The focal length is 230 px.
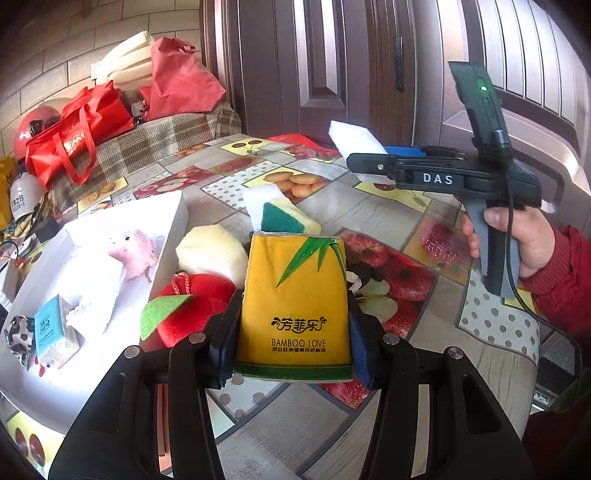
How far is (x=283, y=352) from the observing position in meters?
0.08

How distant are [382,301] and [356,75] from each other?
68.8cm

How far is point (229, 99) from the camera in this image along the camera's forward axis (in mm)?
773

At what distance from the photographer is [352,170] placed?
0.652 ft

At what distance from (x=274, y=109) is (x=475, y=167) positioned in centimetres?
89.4

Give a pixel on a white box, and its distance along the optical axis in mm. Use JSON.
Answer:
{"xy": [170, 236], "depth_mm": 205}

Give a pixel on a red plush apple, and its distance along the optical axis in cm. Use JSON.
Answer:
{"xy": [188, 307], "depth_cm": 12.4}

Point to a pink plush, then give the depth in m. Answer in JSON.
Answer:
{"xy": [133, 251], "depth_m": 0.186}

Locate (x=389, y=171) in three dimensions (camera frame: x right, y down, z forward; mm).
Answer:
(79, -57, 167)

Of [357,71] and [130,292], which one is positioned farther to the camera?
[357,71]

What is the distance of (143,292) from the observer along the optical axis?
0.18 metres

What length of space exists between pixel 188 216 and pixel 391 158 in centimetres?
26.8

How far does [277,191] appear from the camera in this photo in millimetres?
305

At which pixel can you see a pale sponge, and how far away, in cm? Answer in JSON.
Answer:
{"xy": [211, 251], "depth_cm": 15.1}

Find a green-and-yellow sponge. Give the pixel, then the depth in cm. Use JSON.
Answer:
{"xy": [288, 218], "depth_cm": 20.6}

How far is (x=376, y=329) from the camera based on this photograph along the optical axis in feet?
0.27

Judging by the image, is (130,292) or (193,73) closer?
(130,292)

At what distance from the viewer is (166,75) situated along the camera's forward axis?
508 mm

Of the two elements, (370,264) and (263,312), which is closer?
(263,312)

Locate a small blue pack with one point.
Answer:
[52, 332]

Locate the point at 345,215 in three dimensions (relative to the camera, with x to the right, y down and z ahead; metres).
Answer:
(0.067, -0.033, 0.282)

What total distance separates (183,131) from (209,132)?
0.09m

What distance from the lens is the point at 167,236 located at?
196 millimetres
